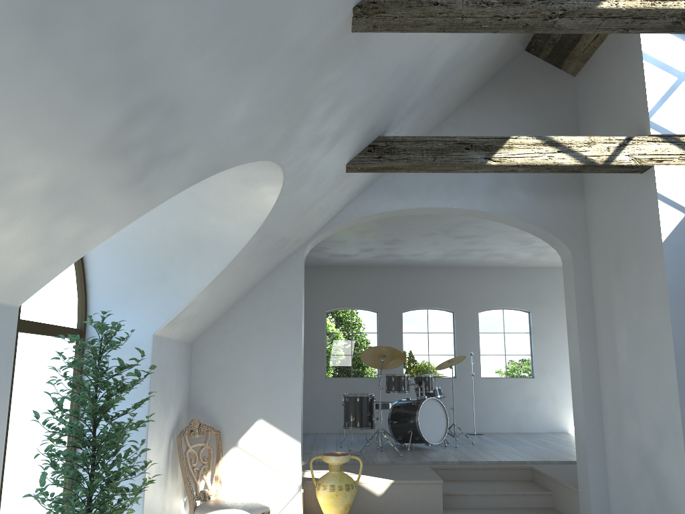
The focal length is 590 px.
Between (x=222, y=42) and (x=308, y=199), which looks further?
(x=308, y=199)

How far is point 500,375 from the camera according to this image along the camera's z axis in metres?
10.6

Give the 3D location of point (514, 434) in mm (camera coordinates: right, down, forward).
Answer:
(2906, 2996, 10008)

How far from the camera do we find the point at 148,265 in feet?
14.2

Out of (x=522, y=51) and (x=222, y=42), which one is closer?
(x=222, y=42)

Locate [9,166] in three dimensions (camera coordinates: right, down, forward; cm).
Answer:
(-100, -27, 177)

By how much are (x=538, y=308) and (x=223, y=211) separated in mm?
8112

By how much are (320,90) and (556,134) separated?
367 cm

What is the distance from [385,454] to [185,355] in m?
3.50

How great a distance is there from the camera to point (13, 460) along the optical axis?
11.2 ft

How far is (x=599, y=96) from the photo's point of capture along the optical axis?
547 centimetres

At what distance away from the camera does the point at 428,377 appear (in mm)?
8582

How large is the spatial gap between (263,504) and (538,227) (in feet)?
11.7

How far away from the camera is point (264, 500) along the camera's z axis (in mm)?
5242

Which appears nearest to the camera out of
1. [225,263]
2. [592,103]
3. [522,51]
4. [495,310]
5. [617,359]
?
[225,263]

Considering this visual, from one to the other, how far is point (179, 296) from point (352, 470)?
332 cm

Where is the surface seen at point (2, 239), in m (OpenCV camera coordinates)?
(-1.17, -0.06, 2.04)

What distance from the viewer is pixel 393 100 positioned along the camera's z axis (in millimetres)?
4122

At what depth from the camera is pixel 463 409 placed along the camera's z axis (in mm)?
10419

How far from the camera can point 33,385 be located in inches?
144

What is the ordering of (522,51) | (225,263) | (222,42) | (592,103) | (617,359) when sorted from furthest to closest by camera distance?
1. (522,51)
2. (592,103)
3. (617,359)
4. (225,263)
5. (222,42)

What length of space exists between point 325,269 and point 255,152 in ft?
25.8

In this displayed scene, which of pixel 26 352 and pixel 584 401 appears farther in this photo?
pixel 584 401
